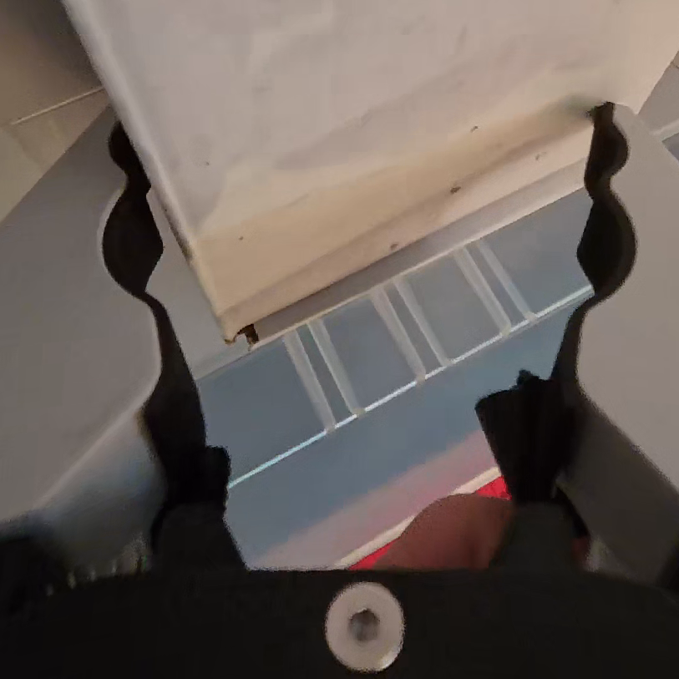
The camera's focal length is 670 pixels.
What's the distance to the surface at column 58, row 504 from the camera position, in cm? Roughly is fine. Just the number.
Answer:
7
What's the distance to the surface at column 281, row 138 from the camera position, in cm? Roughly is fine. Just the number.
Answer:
9
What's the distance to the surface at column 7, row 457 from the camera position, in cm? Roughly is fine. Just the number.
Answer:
7
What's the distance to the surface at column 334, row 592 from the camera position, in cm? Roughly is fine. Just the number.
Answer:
6
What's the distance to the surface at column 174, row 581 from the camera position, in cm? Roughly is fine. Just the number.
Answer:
6
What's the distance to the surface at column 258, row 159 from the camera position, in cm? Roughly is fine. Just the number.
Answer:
9
